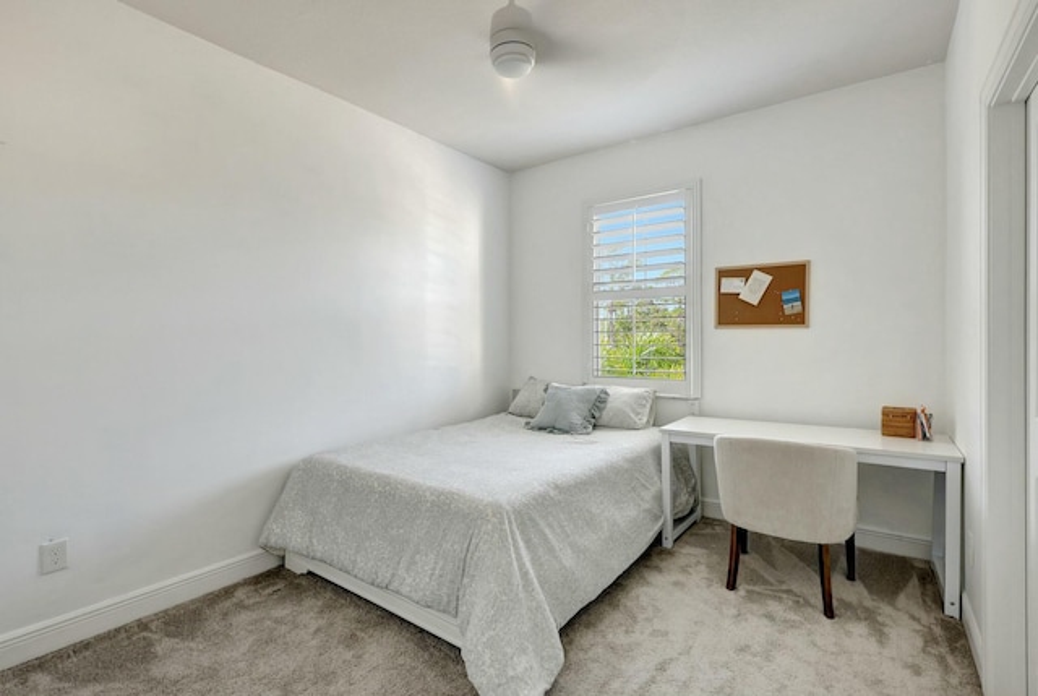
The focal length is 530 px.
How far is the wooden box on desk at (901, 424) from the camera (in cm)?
252.8
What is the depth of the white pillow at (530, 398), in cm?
382.2
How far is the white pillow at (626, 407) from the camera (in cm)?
335.5
